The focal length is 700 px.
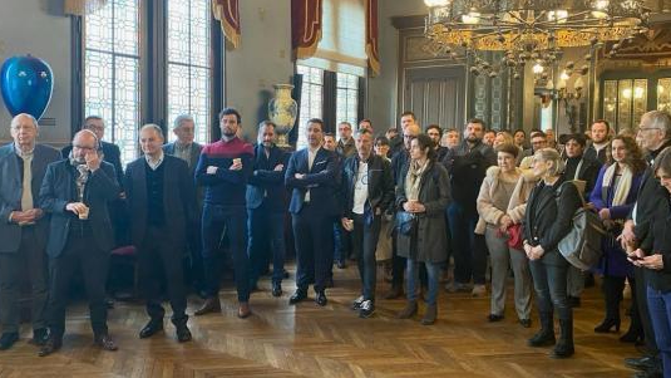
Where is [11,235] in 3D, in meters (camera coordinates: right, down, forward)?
(-1.94, 0.28, 4.17)

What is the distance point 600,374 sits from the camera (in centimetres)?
378

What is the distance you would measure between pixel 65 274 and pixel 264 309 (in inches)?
61.3

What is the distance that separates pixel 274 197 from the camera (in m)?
5.68

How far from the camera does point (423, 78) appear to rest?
401 inches

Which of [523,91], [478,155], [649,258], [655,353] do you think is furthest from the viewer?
[523,91]

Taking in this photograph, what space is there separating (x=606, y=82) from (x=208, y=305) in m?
11.0

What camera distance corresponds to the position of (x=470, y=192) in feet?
18.5

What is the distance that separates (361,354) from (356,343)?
0.23m

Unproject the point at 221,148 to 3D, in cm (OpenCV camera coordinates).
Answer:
(-80, -28, 491)

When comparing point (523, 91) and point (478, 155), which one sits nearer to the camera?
point (478, 155)

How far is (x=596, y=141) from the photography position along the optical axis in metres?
5.52

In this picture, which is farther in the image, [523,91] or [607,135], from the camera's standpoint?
[523,91]

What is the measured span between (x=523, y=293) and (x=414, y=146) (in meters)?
1.23

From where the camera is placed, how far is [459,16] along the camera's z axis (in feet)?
17.1

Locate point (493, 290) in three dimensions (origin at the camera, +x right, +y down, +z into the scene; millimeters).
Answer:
(1111, 714, 4921)

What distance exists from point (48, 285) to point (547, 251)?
122 inches

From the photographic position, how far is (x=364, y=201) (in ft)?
16.9

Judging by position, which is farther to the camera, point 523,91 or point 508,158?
point 523,91

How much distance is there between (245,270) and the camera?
4.90 metres

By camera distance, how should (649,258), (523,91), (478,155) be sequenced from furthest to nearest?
(523,91) → (478,155) → (649,258)

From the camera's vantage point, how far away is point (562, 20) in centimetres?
519

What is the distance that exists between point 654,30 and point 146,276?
853 cm
